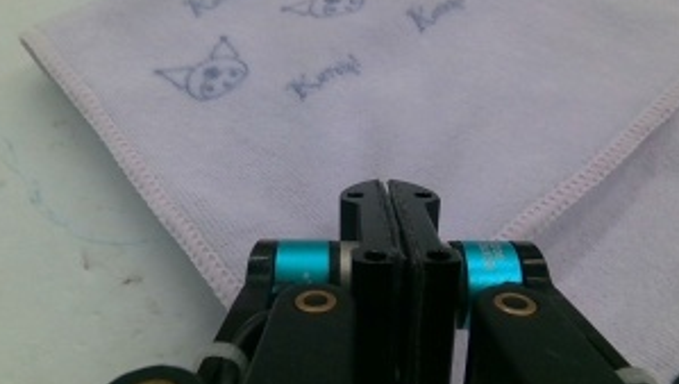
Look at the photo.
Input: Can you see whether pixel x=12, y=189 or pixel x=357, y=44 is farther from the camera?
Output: I'd go with pixel x=357, y=44.
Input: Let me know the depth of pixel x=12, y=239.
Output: Roughly 13.9 cm from the viewpoint.
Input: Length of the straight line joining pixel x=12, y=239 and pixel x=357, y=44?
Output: Straight line: 12.6 cm.
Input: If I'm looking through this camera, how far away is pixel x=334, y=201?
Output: About 13.2 cm from the camera.
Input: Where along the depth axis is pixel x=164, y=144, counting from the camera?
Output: 14.5 cm or so.
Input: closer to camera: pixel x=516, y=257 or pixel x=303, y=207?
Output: Pixel x=516, y=257 is closer.
